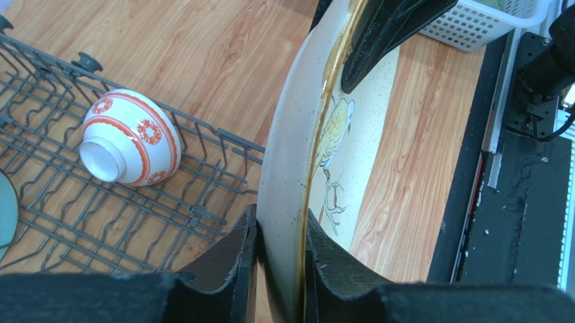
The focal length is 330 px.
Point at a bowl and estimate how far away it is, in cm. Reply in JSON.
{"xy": [130, 146], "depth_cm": 32.9}
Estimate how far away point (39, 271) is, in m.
0.372
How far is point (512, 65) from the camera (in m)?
0.520
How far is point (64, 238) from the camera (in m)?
0.386
